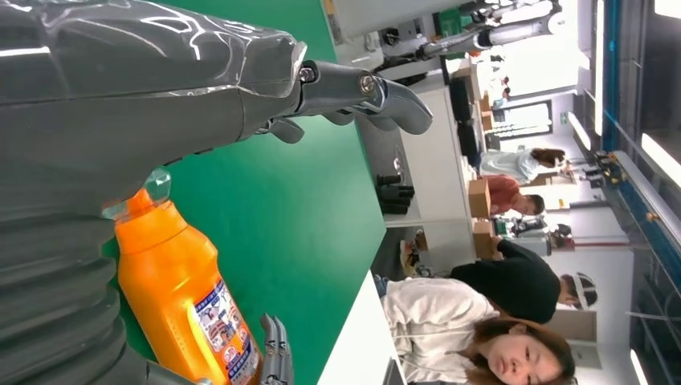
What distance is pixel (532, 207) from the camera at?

The estimated depth of pixel (532, 207) from the camera is 95in.

